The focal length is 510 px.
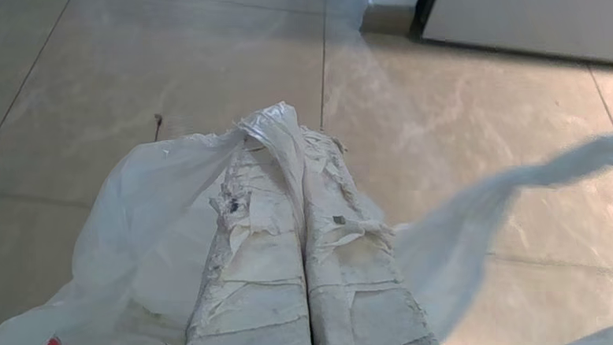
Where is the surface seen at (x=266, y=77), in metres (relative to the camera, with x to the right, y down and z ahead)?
(-0.087, -0.201, 1.081)

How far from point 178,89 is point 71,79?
22.2cm

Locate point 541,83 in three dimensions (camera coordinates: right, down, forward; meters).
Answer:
(0.511, -0.195, 1.190)

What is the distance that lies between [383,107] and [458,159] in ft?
0.592

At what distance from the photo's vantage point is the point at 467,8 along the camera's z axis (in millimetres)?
1135

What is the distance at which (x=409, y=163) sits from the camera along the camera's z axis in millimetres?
990

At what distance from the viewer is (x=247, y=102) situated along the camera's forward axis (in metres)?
1.032

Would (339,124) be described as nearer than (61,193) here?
No

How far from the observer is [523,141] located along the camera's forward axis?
1068 millimetres

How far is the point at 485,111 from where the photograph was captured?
1110 millimetres

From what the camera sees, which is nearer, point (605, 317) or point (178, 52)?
point (605, 317)

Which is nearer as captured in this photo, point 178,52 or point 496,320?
point 496,320

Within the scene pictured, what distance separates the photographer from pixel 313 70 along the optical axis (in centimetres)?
111.5

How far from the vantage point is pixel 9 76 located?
3.216 ft

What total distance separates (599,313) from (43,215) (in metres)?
0.906

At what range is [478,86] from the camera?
115.4 centimetres

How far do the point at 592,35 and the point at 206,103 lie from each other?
85.2 centimetres
